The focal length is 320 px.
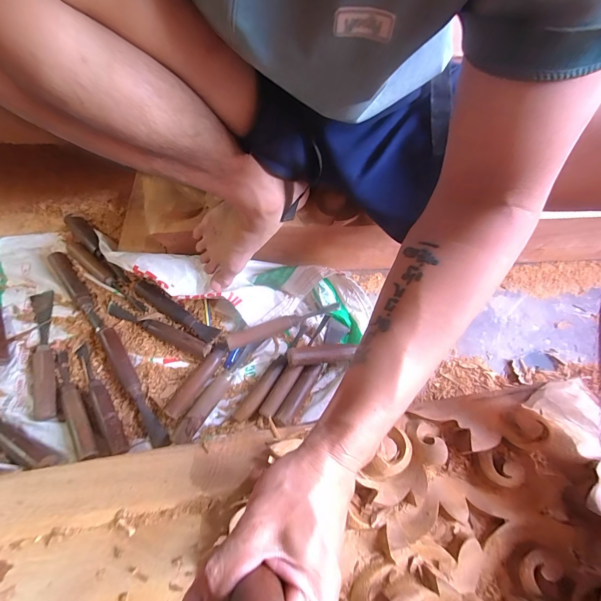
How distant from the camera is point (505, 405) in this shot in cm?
39.1

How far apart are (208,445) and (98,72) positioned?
35.8cm

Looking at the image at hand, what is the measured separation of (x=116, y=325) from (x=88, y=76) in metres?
0.483

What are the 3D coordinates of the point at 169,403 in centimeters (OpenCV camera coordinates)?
(-20.8, 16.4, 51.8)

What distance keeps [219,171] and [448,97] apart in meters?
0.267

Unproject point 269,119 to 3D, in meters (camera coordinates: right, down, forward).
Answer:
(-0.030, -0.176, 0.317)

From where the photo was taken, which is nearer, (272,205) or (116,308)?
(272,205)

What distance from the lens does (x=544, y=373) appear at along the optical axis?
56.8 centimetres

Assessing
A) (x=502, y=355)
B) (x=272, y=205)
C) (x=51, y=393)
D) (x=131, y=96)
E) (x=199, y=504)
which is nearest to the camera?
(x=131, y=96)

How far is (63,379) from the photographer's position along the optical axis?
1.781ft

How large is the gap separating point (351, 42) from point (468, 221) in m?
0.135

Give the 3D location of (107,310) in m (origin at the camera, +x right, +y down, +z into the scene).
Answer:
(-0.354, 0.018, 0.602)

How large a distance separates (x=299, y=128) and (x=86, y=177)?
639mm

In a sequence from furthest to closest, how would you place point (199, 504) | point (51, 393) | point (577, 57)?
point (51, 393) → point (199, 504) → point (577, 57)

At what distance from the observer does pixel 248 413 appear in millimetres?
511

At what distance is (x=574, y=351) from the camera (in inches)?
23.17

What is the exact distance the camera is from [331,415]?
0.763 feet

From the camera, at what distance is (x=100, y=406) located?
0.510m

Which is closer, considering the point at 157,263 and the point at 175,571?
the point at 175,571

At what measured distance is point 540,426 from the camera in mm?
354

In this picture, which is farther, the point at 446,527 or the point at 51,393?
the point at 51,393

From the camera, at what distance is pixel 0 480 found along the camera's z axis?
0.366 m

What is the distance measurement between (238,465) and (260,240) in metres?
0.294
